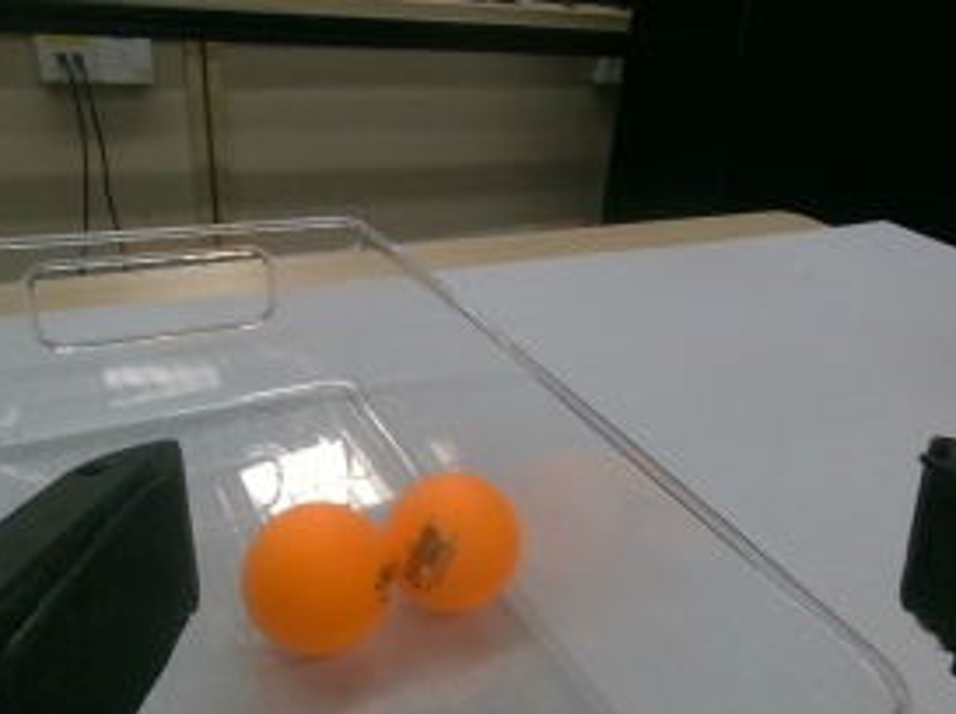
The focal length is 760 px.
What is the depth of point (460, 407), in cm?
26.0
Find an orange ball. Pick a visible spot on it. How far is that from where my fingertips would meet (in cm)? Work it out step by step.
Where the fingertips would meet: at (538, 470), depth ~ 11.4 cm
Orange ball: at (316, 568), depth ~ 19.4 cm
Forward = object depth - fingertip depth = 19.4 - 11.4 = 8.0 cm
Right of the fingertips ~ -5.0 cm
Down from the fingertips ~ 3.0 cm
Total distance = sqrt(forward**2 + right**2 + down**2) = sqrt(8.0**2 + (-5.0)**2 + 3.0**2) = 9.9 cm
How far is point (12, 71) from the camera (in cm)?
119.0
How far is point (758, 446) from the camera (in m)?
0.338
